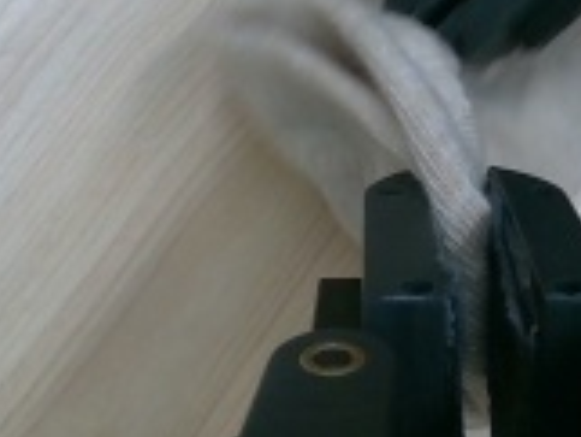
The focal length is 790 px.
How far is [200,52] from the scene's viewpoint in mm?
166

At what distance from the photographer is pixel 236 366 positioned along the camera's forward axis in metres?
0.16

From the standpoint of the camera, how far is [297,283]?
163 millimetres

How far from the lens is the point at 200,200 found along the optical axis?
0.535 feet

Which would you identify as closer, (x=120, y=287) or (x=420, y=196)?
(x=420, y=196)

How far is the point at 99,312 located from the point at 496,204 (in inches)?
3.51

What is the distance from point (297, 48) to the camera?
0.485 feet

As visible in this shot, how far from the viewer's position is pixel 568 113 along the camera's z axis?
17.2cm

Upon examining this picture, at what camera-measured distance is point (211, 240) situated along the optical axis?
162 millimetres

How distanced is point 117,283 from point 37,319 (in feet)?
0.05

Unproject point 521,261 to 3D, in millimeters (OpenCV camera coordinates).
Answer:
(26, 5, 86)

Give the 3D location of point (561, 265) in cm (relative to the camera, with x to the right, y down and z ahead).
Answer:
(2.9, 0.5, 8.2)

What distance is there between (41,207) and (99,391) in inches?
1.47

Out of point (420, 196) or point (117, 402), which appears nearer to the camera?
point (420, 196)

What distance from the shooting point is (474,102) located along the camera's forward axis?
16.9 centimetres

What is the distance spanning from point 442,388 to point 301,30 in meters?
0.09

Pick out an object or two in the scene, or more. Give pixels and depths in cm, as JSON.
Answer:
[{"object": "ribbed sock", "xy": [434, 160], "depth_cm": 10.4}]

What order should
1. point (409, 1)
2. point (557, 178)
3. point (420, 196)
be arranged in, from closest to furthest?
point (420, 196) < point (409, 1) < point (557, 178)
